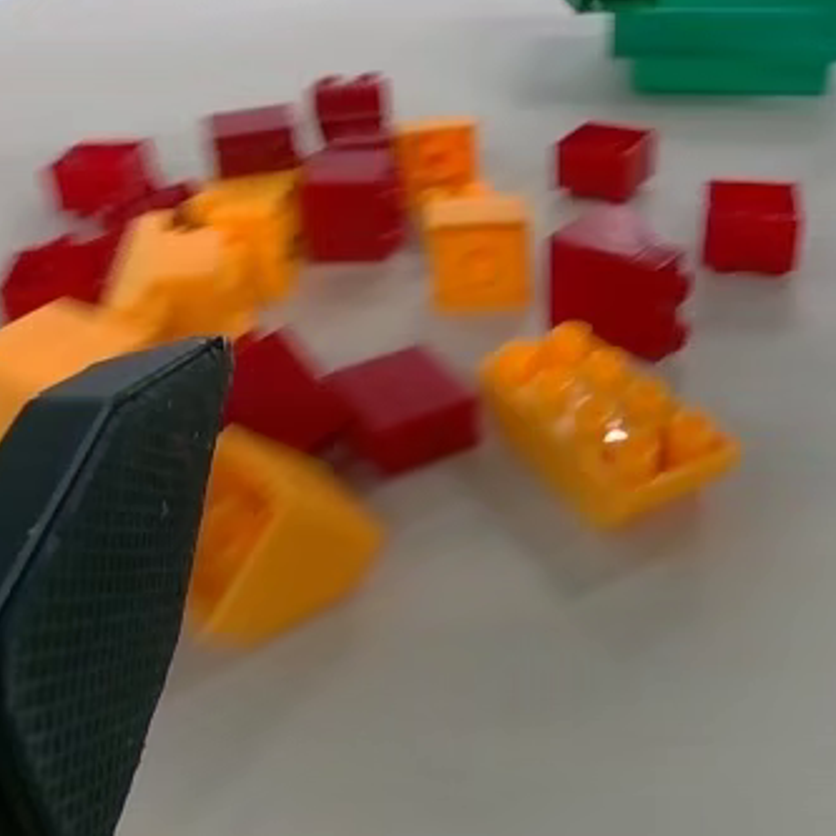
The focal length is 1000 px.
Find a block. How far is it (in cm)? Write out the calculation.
Position in the image: (603, 430)
Opposite edges: (545, 477), (648, 374)
Span in pixels = sqrt((648 - 545)^2 + (477 - 374)^2) = 146 px
True span ≈ 3.5 cm
Depth = focal length * true span / span in pixels = 1000 * 3.5 / 146 = 24.0 cm
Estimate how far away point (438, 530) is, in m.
0.234
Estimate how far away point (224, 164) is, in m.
0.380
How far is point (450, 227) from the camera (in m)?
0.308
